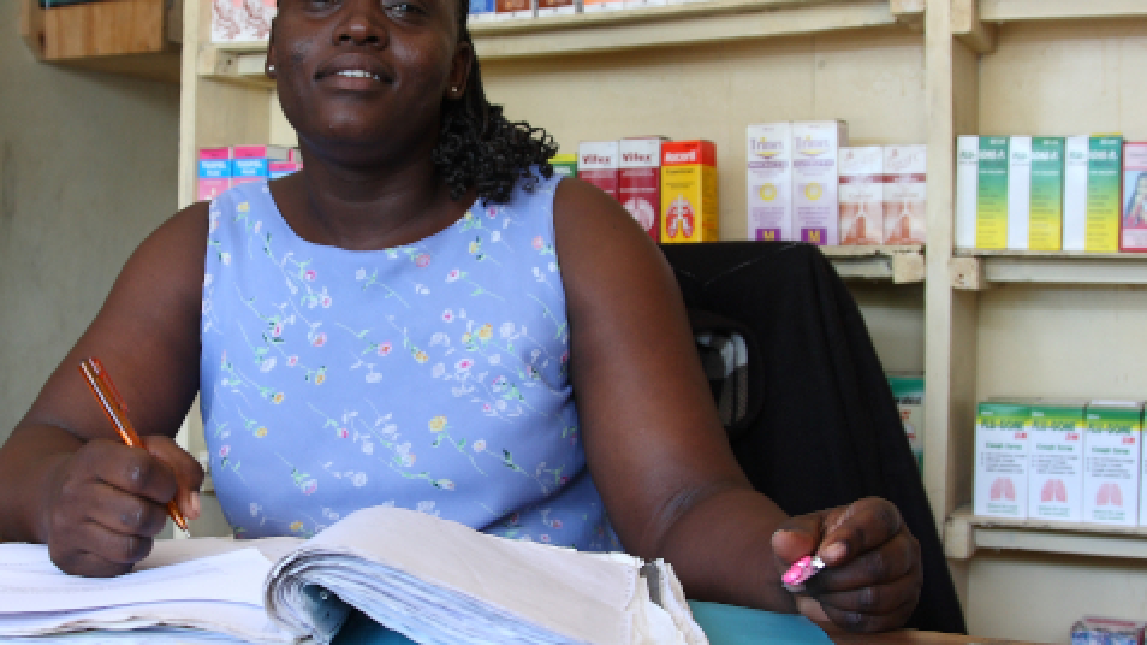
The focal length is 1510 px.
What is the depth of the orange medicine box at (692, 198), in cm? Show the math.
Edge pixels: (689, 140), (689, 242)
Physical size: about 18.9 cm
Size in pixels = 242 - 140 = 102 px
Depth = focal length * physical size / size in pixels = 1510 * 18.9 / 102 = 279.8 cm
